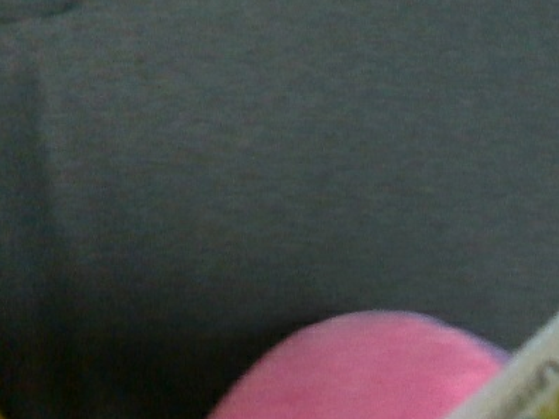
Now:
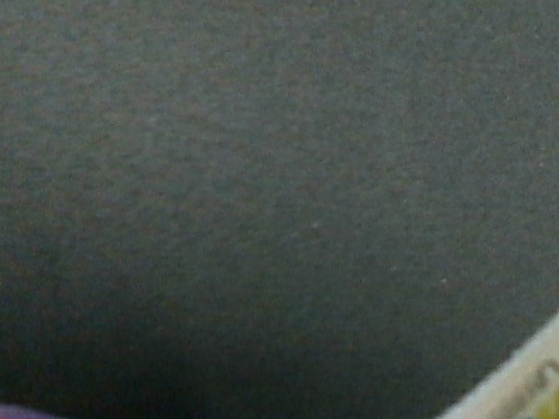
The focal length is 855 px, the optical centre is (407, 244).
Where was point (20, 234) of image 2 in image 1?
[356, 191]
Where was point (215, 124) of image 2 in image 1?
[513, 108]
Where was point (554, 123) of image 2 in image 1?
out of view
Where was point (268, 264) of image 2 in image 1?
[551, 221]
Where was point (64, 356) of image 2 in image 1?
[387, 288]
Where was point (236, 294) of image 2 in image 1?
[524, 244]
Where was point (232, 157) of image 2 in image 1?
[525, 134]
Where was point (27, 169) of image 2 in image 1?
[363, 140]
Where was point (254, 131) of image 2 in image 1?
[544, 115]
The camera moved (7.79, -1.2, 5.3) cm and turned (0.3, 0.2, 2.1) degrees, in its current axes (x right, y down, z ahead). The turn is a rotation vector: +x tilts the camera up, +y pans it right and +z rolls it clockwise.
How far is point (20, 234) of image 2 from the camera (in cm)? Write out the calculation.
Match in image 1: (356, 191)
Lens distortion: small
With the camera's turn undone = (356, 191) rotated by (-0.3, -0.2, -2.1) degrees = (351, 197)
Disparity in x = 351 - 20 = 331 px
Pixels from centre = 351 - 407 = -56 px
Depth = (focal length · move right - pixels from centre · move ahead) / disparity = (855 · 7.79 - (-56) · 5.3) / 331 = (6660.45 - (-296.8)) / 331 = 6957.25 / 331 = 21.0 cm
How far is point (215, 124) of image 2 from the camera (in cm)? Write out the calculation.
Match in image 1: (513, 108)
Lens distortion: small
With the camera's turn undone = (513, 108) rotated by (-0.3, -0.2, -2.1) degrees = (505, 109)
Disparity in x = 505 - 215 = 290 px
Pixels from centre = 505 - 407 = 98 px
Depth = (focal length · move right - pixels from centre · move ahead) / disparity = (855 · 7.79 - 98 · 5.3) / 290 = (6660.45 - 519.4) / 290 = 6141.05 / 290 = 21.2 cm
